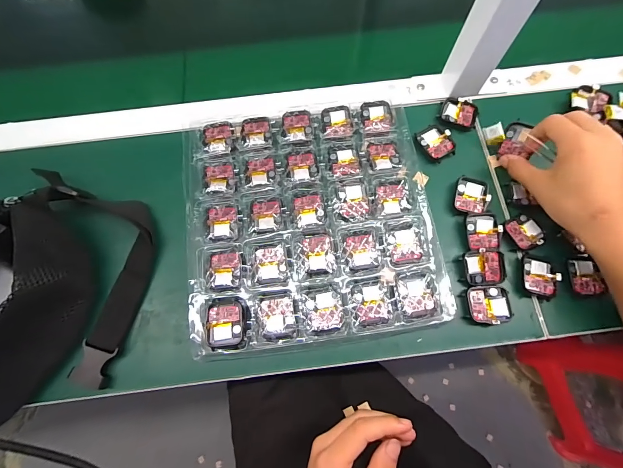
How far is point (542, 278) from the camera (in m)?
0.333
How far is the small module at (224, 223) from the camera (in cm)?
35.1
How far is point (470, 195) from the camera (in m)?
0.361
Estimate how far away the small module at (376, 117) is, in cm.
39.1
